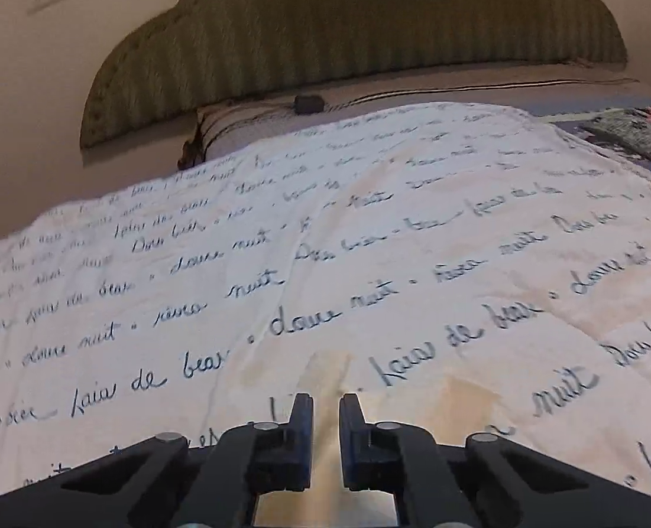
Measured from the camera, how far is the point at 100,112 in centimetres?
111.9

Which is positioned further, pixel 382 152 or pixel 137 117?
pixel 137 117

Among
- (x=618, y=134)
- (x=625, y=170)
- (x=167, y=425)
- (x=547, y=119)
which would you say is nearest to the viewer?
(x=167, y=425)

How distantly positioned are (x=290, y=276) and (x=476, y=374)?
15.4 centimetres

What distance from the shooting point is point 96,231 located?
0.477m

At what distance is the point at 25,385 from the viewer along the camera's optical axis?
263 mm

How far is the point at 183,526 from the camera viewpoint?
5.6 cm

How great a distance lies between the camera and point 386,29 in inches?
47.63

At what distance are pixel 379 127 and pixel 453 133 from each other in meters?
0.105

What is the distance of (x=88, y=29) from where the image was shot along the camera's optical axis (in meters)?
1.025

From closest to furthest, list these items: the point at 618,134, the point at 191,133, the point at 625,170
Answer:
the point at 625,170 → the point at 618,134 → the point at 191,133

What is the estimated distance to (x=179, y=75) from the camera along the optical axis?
113.4cm

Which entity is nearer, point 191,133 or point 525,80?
point 525,80

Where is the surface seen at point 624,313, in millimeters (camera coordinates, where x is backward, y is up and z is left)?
(-233, -27, -190)

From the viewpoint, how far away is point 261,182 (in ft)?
1.588

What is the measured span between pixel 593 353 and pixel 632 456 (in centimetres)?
6.9

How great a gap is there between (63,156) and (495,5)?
4.823 ft

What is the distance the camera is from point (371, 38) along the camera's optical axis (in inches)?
47.79

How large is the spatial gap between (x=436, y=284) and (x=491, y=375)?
8.5 cm

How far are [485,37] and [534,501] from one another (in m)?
1.549

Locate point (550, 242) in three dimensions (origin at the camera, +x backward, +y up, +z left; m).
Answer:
(-0.309, 0.019, -0.172)

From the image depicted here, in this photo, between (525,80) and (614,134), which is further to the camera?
(525,80)

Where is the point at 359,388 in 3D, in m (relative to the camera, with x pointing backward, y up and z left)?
(-0.222, -0.064, -0.017)
